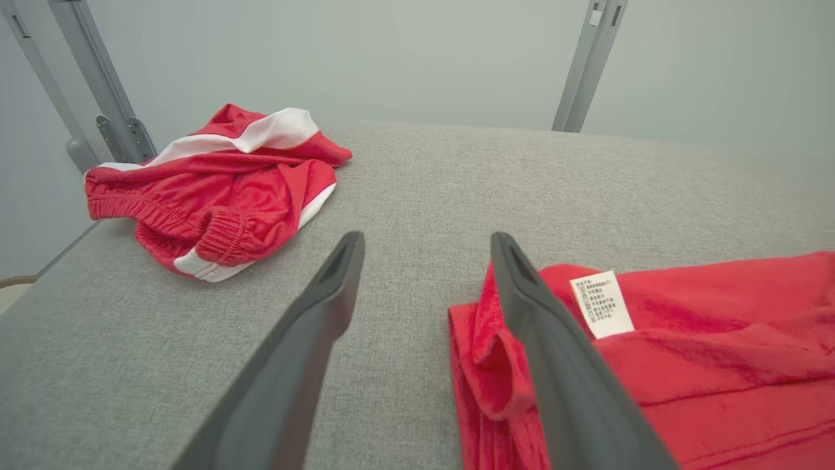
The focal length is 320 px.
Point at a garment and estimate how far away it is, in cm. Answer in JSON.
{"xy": [236, 185], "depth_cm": 26.3}
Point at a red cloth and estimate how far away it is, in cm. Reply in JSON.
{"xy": [723, 361], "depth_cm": 15.0}
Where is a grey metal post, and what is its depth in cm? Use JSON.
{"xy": [120, 126], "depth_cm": 69.2}
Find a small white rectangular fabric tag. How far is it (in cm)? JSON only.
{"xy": [595, 288], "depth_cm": 16.4}
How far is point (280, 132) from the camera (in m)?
0.259
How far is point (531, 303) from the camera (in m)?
0.075
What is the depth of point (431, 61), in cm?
64.3
